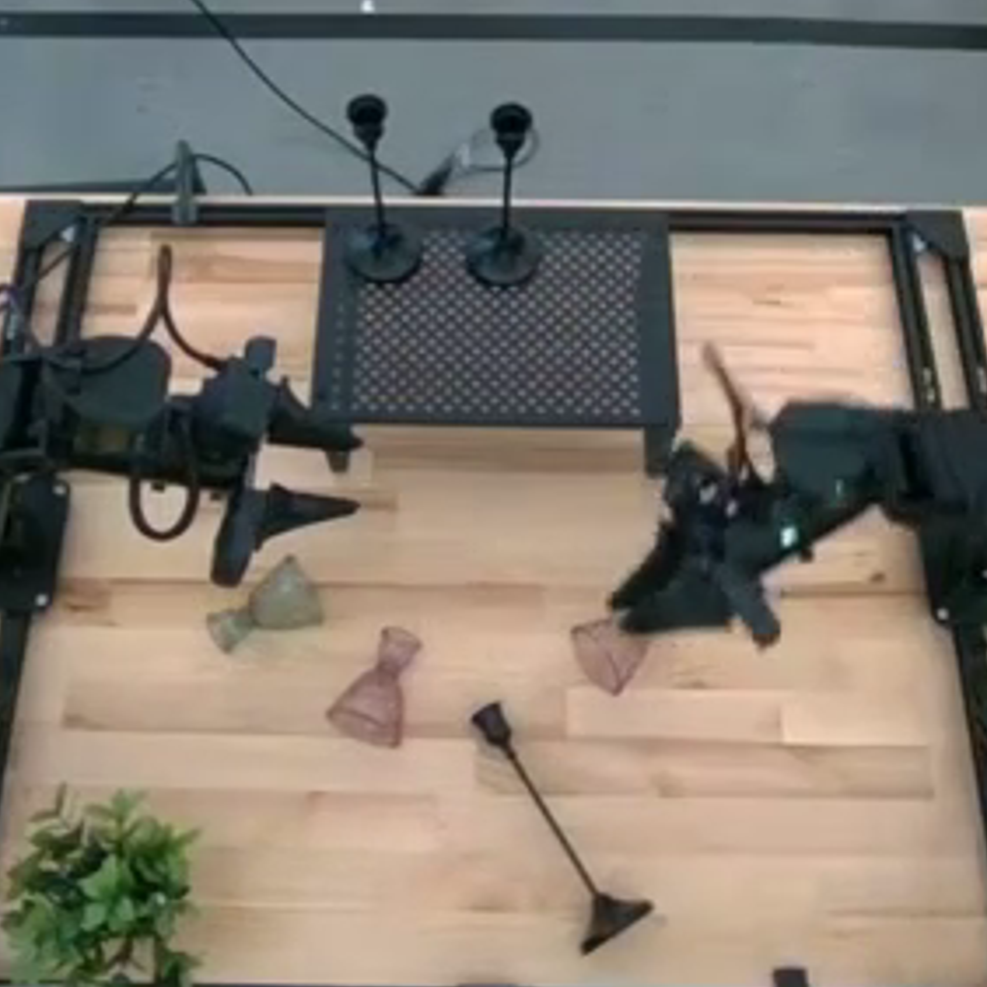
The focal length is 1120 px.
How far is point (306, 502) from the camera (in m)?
0.786
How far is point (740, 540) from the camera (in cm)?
78.2
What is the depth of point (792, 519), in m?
0.777
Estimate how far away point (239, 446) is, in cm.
74.0
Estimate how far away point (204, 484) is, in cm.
77.8
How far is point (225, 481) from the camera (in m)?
0.777
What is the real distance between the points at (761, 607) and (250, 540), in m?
0.336
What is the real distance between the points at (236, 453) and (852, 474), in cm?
40.1
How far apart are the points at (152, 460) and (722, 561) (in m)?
0.390
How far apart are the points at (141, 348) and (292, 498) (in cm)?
15.3
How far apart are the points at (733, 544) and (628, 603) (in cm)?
9.9
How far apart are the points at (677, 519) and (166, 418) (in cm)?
38.2
